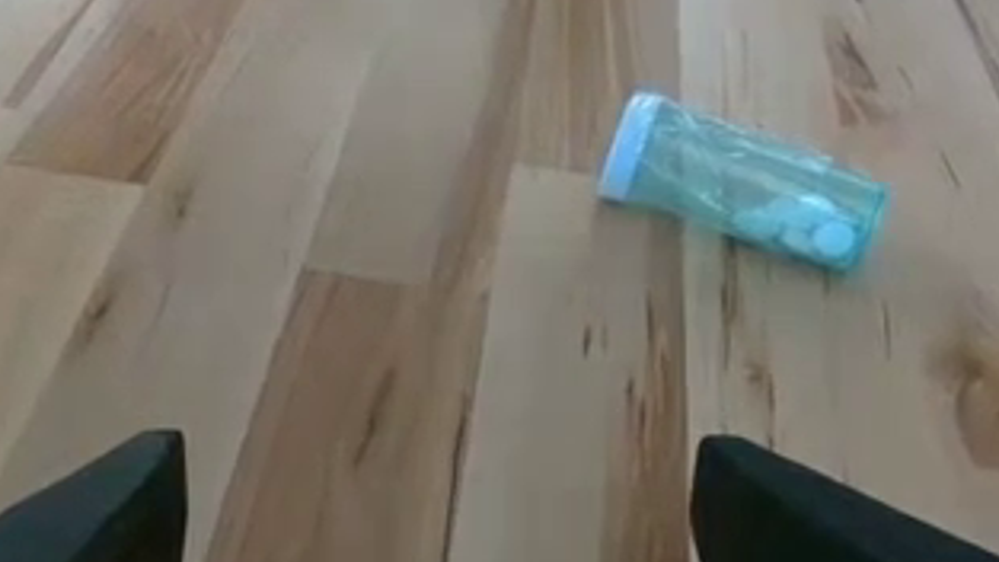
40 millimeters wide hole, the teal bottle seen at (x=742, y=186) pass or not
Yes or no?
yes

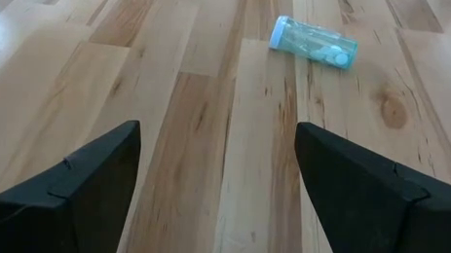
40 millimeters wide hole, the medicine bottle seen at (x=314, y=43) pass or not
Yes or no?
yes

